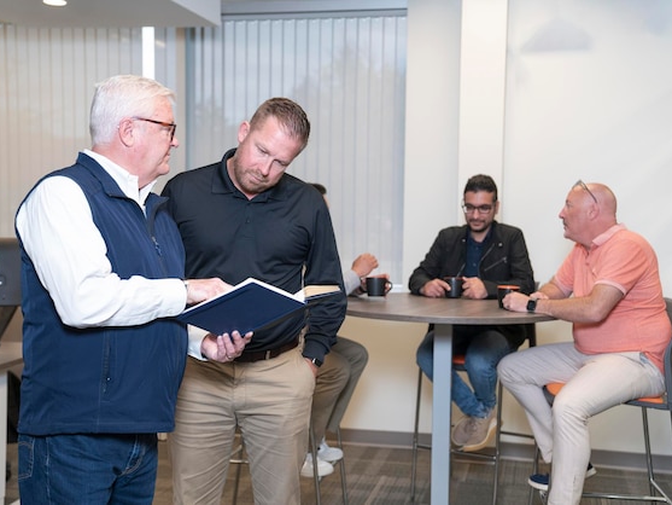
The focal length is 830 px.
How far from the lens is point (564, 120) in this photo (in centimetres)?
447

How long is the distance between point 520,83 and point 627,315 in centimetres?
172

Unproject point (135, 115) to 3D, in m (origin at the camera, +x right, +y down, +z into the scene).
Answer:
(-0.44, -0.30, 1.81)

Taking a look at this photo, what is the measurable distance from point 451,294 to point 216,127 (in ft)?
7.02

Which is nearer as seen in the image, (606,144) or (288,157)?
(288,157)

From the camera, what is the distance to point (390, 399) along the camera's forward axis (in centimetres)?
485

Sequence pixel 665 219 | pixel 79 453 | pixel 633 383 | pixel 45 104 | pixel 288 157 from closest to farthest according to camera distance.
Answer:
pixel 79 453 → pixel 288 157 → pixel 633 383 → pixel 665 219 → pixel 45 104

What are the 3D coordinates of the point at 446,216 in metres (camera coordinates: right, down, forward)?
(0.62, -0.20, 4.64)

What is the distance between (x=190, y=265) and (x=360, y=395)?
264 centimetres

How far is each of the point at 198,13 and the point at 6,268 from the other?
1.90 meters

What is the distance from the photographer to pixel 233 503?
12.0 ft

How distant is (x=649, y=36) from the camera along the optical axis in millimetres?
4342

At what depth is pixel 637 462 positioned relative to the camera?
4436mm

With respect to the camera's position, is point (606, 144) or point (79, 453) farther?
point (606, 144)

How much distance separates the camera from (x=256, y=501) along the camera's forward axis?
99.1 inches

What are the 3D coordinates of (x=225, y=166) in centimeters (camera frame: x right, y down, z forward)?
(-33, -26, 246)

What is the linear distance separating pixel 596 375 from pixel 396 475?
1.53m

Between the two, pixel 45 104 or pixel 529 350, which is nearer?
pixel 529 350

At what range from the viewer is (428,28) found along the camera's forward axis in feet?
15.2

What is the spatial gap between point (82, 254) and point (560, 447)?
6.66 ft

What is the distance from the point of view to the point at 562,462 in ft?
9.85

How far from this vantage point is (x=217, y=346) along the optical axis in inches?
79.1

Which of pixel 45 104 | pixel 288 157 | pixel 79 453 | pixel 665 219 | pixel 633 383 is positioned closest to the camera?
pixel 79 453
